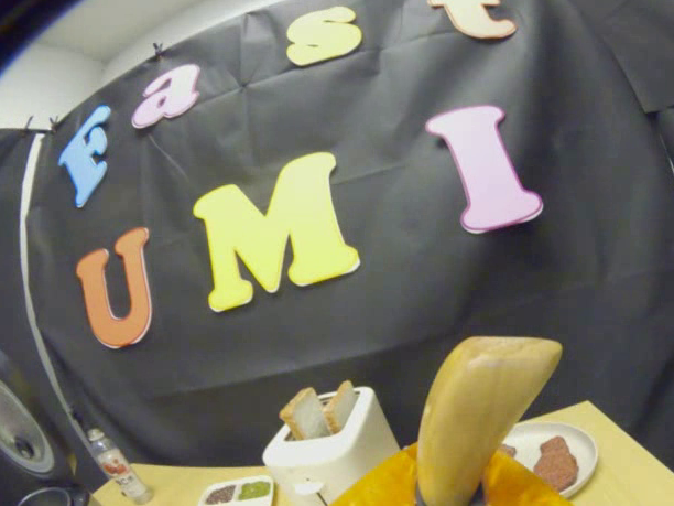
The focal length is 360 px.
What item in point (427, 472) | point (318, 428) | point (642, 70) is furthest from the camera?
point (642, 70)

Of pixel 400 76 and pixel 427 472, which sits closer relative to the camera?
pixel 427 472

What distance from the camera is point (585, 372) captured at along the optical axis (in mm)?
538

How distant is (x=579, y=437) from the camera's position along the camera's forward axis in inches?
13.05

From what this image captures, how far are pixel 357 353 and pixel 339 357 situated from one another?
0.126ft

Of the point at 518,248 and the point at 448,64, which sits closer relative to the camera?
the point at 518,248

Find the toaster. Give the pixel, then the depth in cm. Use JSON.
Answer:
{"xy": [332, 448], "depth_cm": 33.5}

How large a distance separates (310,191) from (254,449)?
66.4 centimetres

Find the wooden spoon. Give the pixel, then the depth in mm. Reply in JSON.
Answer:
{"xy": [474, 420], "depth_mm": 76}

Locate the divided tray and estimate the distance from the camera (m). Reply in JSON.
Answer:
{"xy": [236, 503], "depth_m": 0.440}

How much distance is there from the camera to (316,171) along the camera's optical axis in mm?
752

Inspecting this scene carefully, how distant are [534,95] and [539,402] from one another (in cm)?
75.7

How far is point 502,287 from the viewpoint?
1.985 ft

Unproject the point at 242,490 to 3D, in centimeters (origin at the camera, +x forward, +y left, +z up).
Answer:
(48.3, 20.8, -45.1)

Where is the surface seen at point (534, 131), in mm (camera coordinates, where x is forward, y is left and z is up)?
(613, -382, 306)

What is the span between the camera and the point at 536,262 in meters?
0.591

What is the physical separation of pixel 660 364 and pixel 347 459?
70.3cm

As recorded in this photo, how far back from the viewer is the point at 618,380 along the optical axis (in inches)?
20.16

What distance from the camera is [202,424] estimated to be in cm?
72.0

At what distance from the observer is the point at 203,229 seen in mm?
796
